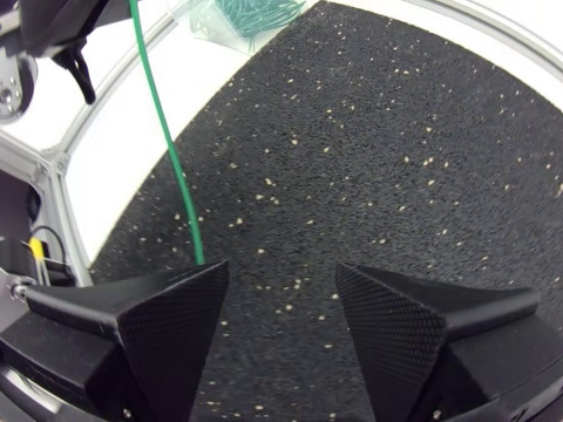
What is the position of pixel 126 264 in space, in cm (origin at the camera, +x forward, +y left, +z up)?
(31.3, 21.0, -7.5)

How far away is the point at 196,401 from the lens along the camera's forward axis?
0.230m

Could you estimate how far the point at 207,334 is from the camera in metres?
0.097

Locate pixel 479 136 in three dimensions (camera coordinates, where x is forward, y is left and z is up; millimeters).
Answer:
(207, -199, 73)

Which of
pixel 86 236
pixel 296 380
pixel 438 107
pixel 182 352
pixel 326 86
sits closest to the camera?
pixel 182 352

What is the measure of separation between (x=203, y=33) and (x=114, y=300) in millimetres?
491

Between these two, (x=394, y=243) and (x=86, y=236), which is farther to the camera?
(x=86, y=236)

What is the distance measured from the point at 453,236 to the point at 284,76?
0.871 ft

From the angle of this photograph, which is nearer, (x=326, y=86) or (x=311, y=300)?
(x=311, y=300)

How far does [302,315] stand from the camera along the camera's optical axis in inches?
8.78

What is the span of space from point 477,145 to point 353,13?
0.267 metres

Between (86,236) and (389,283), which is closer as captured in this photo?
(389,283)

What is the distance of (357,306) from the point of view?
0.101 meters

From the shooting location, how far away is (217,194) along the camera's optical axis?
0.289 metres

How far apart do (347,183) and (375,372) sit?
18.5 centimetres

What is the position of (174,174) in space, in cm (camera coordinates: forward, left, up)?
(32.1, 13.8, 4.6)

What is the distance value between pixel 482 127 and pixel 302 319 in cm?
26.2

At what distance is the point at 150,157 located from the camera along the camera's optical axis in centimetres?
36.2

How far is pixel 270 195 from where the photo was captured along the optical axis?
266mm

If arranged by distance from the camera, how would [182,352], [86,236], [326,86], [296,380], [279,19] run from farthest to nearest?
[86,236], [279,19], [326,86], [296,380], [182,352]

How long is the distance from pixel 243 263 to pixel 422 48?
333mm

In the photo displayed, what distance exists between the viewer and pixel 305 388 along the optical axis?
202 mm

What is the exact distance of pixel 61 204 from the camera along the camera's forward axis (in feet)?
1.339
